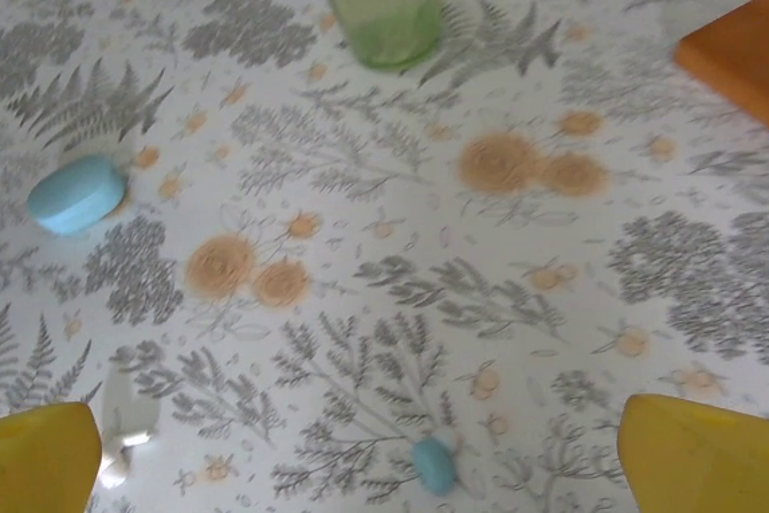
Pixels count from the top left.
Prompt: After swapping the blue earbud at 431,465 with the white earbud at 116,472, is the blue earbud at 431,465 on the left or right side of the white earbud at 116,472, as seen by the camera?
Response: Left

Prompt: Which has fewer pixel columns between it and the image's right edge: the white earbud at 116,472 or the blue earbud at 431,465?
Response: The blue earbud

